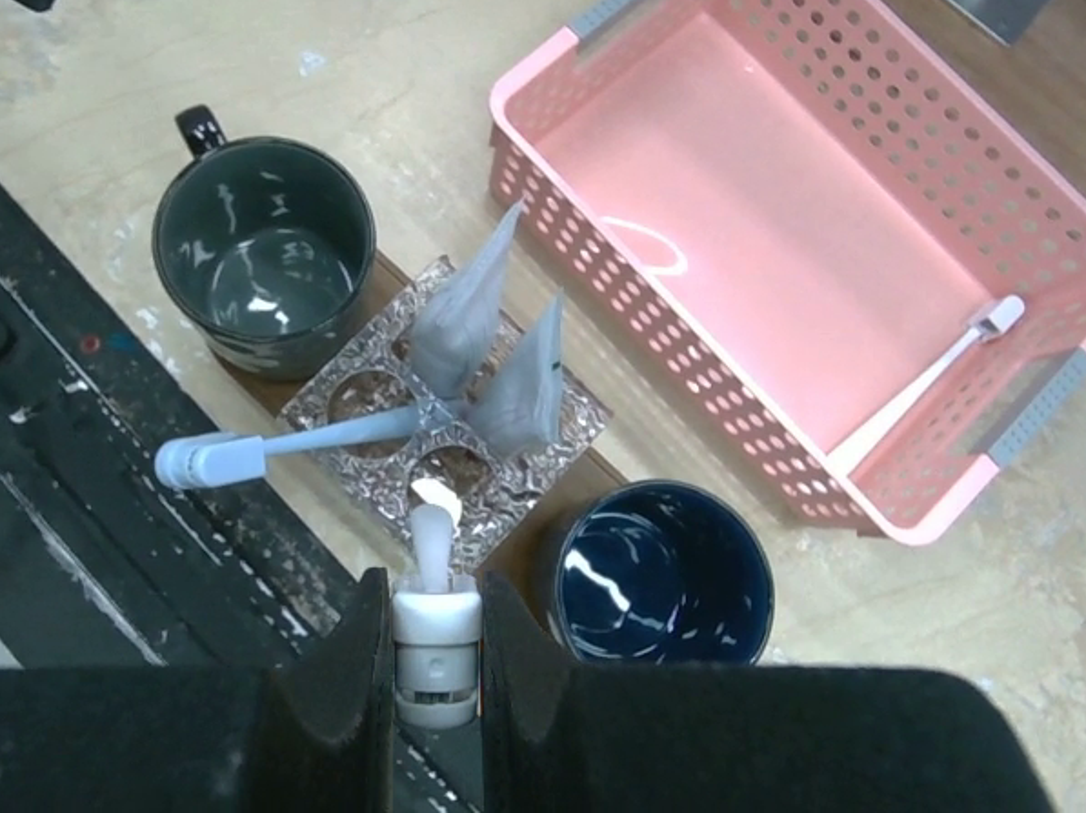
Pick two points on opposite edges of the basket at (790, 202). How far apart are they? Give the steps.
True size ≈ 29.5 cm
Edges: (589, 11), (1026, 438)
Size in pixels = sqrt((1026 - 589)^2 + (438 - 11)^2) = 611 px
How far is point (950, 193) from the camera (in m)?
0.45
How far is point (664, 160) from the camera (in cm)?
47.4
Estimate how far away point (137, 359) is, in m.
0.42
